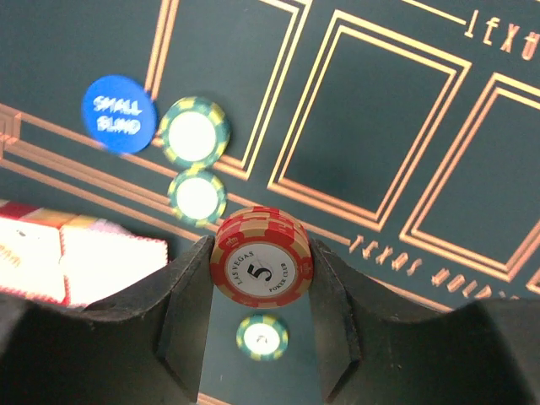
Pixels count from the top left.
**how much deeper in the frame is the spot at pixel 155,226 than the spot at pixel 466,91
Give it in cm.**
Estimated 5.6 cm.

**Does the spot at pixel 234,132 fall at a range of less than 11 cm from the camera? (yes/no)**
No

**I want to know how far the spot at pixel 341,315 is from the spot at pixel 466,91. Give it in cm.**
Looks like 16.1 cm.

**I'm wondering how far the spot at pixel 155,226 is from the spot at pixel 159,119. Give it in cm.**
7.6 cm or so.

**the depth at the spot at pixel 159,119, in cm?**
Looks like 20.9 cm.

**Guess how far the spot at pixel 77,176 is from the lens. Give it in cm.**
That's 23.2 cm.

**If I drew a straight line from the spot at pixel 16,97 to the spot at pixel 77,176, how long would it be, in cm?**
Somewhere around 6.2 cm.

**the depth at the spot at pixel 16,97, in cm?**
It's roughly 21.7 cm from the lens.

